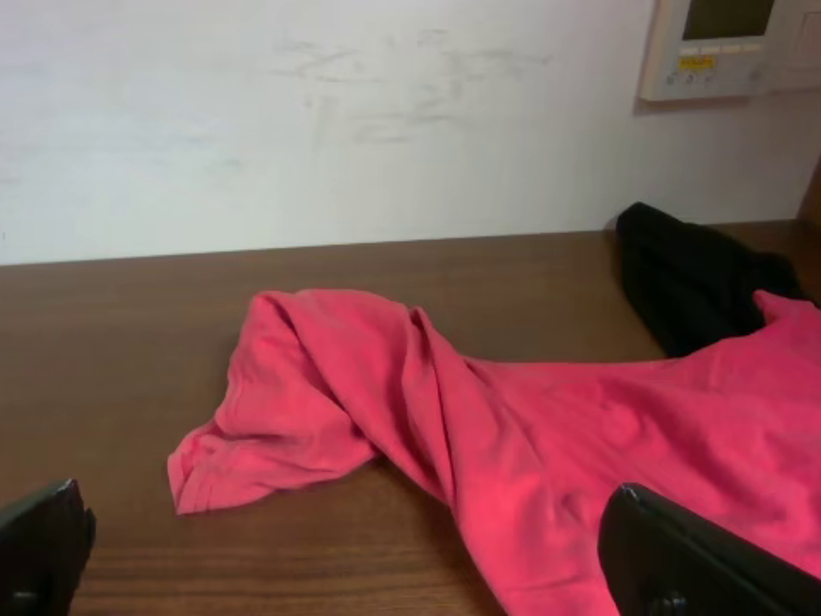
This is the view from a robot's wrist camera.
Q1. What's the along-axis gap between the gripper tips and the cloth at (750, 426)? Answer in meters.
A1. 0.178

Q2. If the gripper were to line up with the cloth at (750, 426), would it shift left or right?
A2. right

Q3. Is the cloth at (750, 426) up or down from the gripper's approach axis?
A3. down

